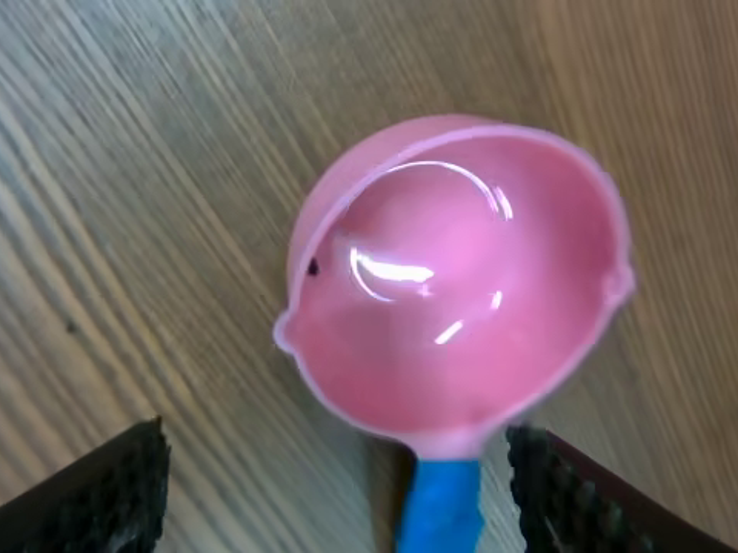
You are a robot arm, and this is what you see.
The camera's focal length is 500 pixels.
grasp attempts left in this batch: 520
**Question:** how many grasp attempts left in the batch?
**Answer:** 520 attempts

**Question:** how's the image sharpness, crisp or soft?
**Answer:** Soft, a bit blurry

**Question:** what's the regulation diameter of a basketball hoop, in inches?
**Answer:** 18 inches

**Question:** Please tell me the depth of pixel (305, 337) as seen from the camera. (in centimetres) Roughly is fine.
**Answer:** 11

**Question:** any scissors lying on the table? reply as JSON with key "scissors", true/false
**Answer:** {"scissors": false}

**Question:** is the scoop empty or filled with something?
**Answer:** The scoop looks empty, apart from a small dark speck on its inner wall.

